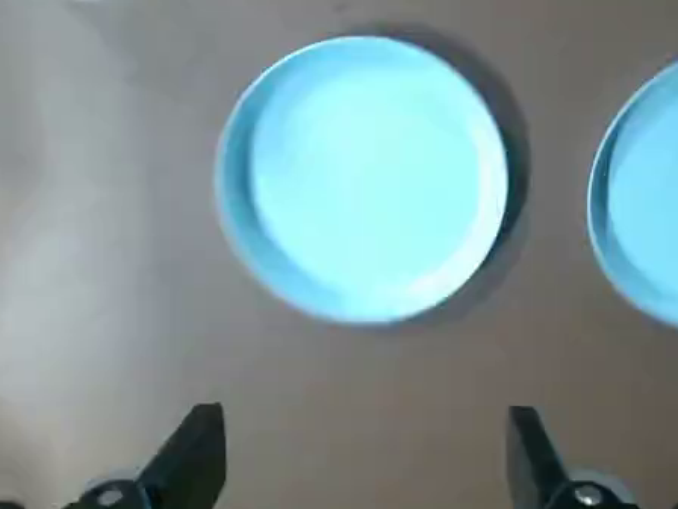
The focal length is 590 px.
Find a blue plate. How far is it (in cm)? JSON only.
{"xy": [360, 165], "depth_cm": 39.0}
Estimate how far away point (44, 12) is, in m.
0.374
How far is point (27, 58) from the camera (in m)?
0.381
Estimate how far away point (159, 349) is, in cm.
42.8
